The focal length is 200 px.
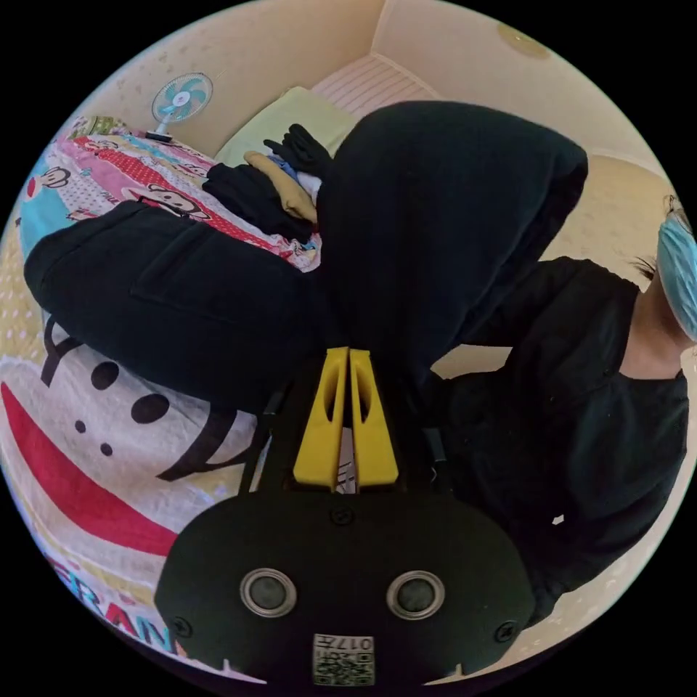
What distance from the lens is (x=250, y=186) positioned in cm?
43.6

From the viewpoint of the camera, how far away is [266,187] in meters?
0.457

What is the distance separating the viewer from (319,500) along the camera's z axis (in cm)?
5.0
